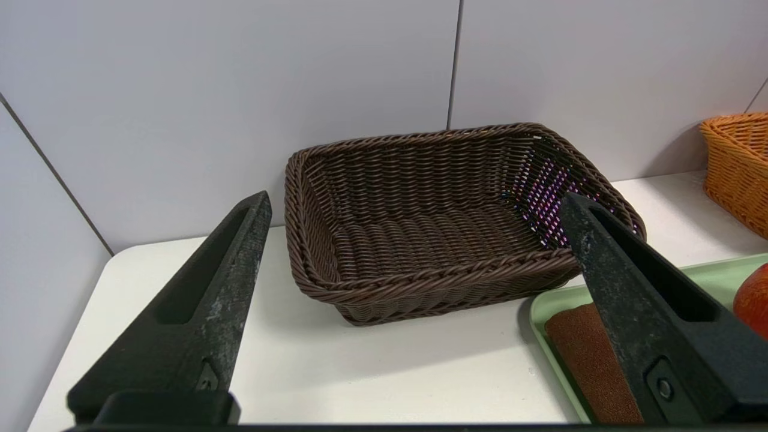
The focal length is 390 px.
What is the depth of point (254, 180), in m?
0.433
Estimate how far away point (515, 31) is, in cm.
37.4
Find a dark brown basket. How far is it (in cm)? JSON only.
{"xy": [425, 231], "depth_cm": 45.0}
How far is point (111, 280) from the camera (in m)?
0.422
